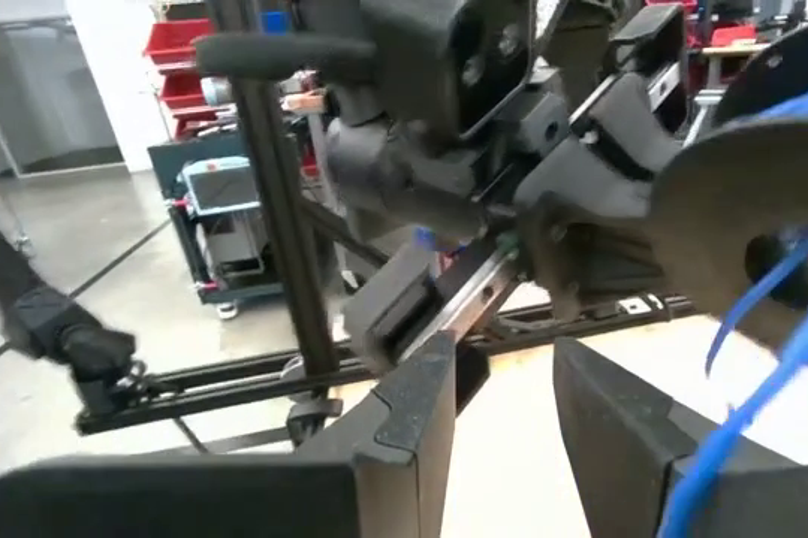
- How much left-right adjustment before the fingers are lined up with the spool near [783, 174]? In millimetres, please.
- Approximately 38mm right.
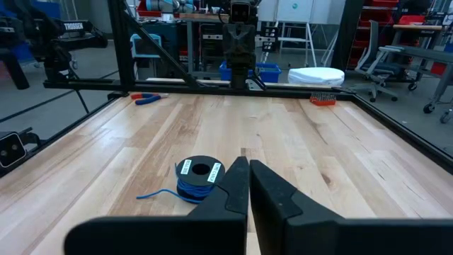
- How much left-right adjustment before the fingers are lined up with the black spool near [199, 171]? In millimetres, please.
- Approximately 52mm left.
